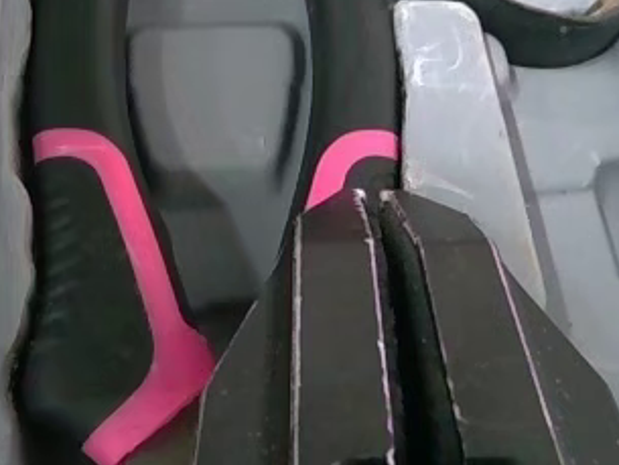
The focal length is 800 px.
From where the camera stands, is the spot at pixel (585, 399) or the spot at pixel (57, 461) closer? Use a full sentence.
Comparing how far the spot at pixel (585, 399) and the spot at pixel (57, 461) are from the camera, the nearer is the spot at pixel (585, 399).
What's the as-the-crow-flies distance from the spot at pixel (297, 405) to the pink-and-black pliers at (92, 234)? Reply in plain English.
Straight-line distance, the spot at pixel (297, 405) to the pink-and-black pliers at (92, 234): 4 cm.
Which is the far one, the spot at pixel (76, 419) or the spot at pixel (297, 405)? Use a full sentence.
Of the spot at pixel (76, 419) and the spot at pixel (297, 405), the more distant from the viewpoint is the spot at pixel (76, 419).
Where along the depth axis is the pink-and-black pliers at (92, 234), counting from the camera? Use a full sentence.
Measured from the camera, the pink-and-black pliers at (92, 234) are 10 cm away.
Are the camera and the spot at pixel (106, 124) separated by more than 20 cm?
No.
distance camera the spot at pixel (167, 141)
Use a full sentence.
Seen from the camera, the spot at pixel (167, 141) lies at a depth of 11 cm.
